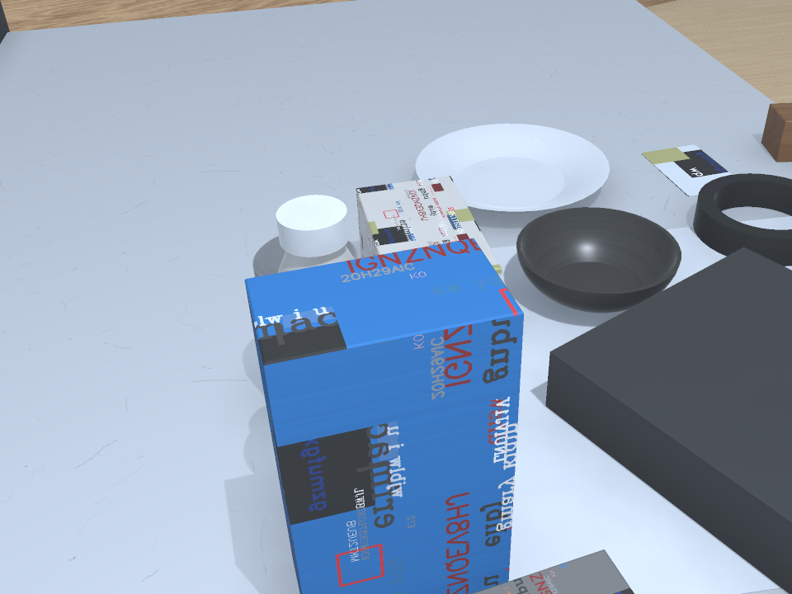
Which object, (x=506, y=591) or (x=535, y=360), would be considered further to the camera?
(x=535, y=360)

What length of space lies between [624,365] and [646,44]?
65.2 cm

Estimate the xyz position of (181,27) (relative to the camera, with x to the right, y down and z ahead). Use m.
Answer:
(-0.282, -0.355, 1.135)

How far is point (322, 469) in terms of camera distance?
1.072ft

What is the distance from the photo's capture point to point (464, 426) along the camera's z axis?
0.334 m

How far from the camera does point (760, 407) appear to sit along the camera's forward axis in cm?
44.8

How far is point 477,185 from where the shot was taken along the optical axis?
2.430ft

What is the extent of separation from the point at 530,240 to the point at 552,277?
0.031 m

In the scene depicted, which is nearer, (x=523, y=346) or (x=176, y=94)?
(x=523, y=346)

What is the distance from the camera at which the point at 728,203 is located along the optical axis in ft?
2.279

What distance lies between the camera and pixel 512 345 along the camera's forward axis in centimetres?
31.7

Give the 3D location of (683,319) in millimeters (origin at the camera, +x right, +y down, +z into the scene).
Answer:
(171, 13, 511)

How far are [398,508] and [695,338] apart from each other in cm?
23.3

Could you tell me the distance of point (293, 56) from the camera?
1029 mm

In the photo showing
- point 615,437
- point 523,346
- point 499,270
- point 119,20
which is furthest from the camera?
point 119,20

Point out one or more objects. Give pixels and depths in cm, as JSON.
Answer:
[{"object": "bowl", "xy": [597, 258], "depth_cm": 63.7}, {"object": "box", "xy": [393, 418], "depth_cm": 32.2}]

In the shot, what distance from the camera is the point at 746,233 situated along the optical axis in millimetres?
623

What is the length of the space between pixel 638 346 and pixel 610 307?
71 mm
